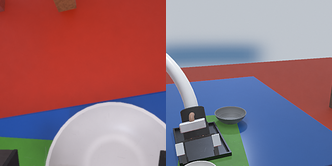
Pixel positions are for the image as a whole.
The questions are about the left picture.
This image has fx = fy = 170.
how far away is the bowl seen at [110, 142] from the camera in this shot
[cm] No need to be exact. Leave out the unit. 17
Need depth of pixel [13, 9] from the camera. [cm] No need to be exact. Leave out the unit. 138
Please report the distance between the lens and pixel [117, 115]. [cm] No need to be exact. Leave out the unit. 17
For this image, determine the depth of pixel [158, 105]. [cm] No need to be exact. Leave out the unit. 18
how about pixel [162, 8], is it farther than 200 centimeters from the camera no
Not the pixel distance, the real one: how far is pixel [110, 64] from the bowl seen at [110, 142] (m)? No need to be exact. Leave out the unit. 0.92
